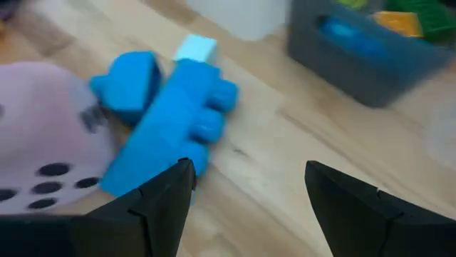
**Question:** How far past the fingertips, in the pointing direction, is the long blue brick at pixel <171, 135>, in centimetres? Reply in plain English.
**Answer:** Counting only the direction the gripper points, the long blue brick at pixel <171, 135> is ahead of the jaw tips by 6.9 cm.

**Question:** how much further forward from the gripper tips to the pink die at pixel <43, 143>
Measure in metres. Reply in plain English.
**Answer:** Moving straight along its axis, the tool tip reaches the level of the pink die at pixel <43, 143> after 0.023 m.

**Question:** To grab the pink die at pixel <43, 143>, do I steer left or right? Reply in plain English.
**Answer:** The pink die at pixel <43, 143> lies to the gripper's left.

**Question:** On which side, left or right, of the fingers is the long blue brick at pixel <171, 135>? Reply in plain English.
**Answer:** In this image, the long blue brick at pixel <171, 135> sits on the gripper's left.

